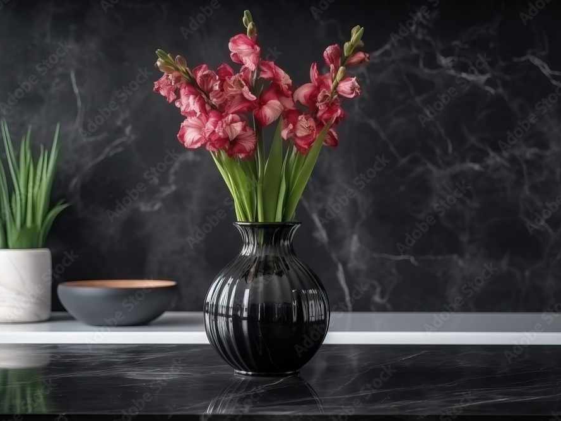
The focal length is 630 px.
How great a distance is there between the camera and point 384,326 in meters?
1.48

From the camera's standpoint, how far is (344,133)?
5.59 feet

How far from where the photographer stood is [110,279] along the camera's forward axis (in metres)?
1.69

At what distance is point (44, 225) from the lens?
1.58 m

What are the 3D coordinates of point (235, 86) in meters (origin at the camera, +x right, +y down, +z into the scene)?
(-0.06, -0.17, 0.84)

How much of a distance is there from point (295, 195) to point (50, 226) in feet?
3.14

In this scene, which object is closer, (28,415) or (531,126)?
(28,415)

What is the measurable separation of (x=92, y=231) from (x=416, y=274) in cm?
88

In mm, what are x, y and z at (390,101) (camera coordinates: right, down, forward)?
(296, -294, 1705)

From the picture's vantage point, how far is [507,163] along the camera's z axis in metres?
1.70

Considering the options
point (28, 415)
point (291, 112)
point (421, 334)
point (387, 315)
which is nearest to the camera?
point (28, 415)

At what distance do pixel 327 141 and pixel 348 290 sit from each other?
841 millimetres

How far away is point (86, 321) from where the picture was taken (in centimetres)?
147

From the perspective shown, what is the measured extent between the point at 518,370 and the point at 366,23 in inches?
42.9

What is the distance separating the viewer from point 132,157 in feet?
5.61

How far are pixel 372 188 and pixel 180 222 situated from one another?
528 millimetres

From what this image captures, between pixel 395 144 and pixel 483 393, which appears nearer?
pixel 483 393

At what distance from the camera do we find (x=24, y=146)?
1.67 meters

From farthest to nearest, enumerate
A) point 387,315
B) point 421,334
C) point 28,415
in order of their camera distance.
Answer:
point 387,315 → point 421,334 → point 28,415

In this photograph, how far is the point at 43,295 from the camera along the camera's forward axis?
153 cm

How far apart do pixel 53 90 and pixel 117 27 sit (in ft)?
0.80

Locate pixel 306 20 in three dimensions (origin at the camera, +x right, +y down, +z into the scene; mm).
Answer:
(70, -510, 1699)

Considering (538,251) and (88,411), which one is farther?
(538,251)
